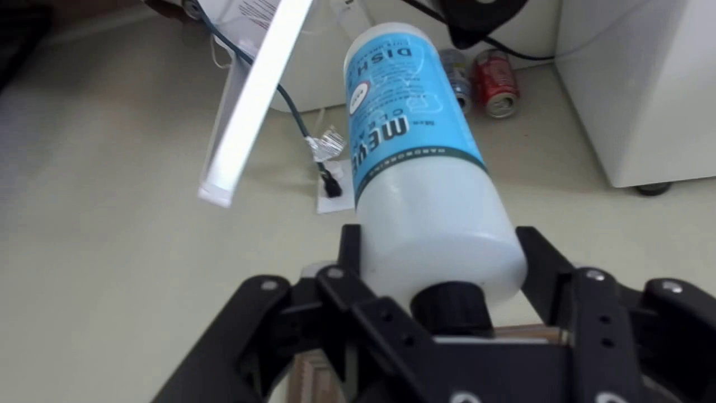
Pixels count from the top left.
what depth is the red can @ (497,83) at 674 millimetres
What's the straight distance from the red can @ (497,83) over to pixel (211,304)? 591 millimetres
If you measured from the camera, how much farther would pixel (142,244) be than pixel (399,173)? 631 millimetres
Along the viewing direction, how far away is pixel (97,281)? 770 millimetres
camera to pixel (211,304) distance pls 671 millimetres
Does the camera see pixel (563,216) from a shorter distance than pixel (465,135)? Write 1 for yes and 0 for no. 0
Is pixel (343,158) at less than 2000 millimetres from the camera? Write 1 for yes and 0 for no. 1
